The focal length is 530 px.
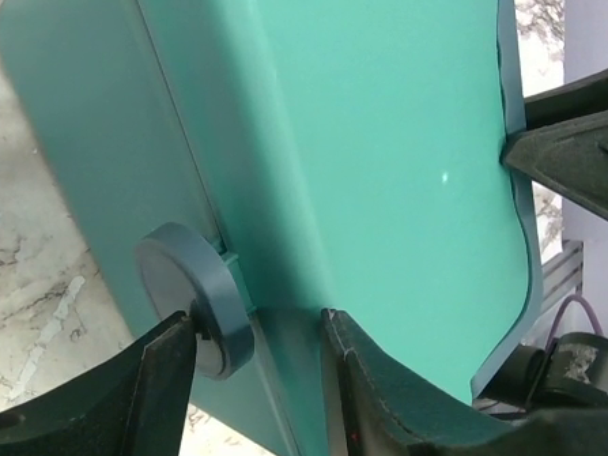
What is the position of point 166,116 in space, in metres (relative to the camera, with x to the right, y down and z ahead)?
(-0.038, -0.031, 0.148)

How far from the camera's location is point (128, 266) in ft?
0.746

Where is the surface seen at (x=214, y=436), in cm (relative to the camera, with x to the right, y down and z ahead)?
(-5.6, 12.8, 32.0)

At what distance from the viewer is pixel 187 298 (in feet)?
0.476

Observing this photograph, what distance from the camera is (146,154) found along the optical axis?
6.56 inches

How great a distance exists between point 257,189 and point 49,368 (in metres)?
0.170

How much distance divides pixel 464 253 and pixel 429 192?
0.035 meters

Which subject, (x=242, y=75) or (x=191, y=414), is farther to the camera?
(x=191, y=414)

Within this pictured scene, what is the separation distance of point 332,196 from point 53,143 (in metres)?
0.136

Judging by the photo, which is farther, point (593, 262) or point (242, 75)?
point (593, 262)

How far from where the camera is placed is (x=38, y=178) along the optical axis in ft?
0.771

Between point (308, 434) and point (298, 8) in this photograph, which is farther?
point (308, 434)

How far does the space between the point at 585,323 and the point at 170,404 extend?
0.772 m

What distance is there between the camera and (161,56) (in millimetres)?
136

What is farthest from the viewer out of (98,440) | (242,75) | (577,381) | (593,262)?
(593,262)

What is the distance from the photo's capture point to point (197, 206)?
0.157 metres

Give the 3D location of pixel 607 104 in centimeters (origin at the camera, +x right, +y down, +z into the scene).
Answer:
(14.2, -5.8, 25.8)

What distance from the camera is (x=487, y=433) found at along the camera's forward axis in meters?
0.062

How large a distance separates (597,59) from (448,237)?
60.1 cm

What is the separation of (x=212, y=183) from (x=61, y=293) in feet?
0.461

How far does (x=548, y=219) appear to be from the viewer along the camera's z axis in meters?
0.682

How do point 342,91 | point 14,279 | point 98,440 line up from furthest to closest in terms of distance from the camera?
point 14,279 → point 342,91 → point 98,440

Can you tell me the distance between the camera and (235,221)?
0.148 m
